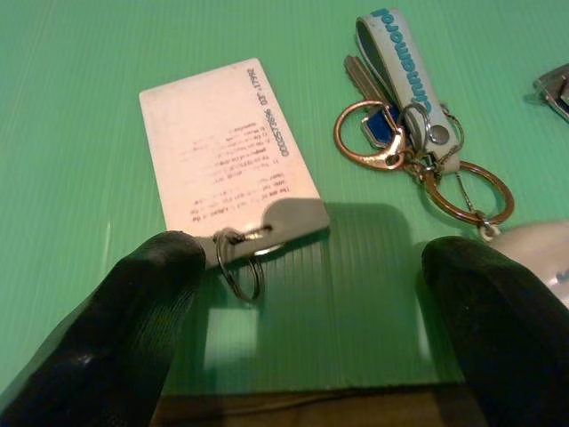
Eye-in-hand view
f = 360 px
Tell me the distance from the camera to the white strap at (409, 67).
Approx. 11.5 centimeters.
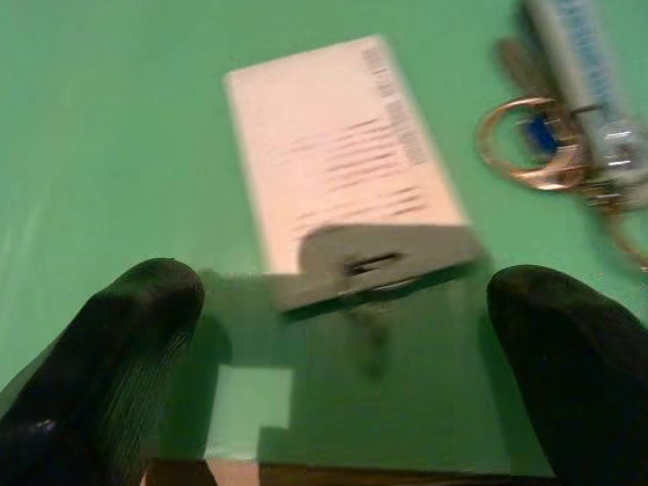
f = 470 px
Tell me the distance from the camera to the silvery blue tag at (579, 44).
Approx. 11.5 centimeters.
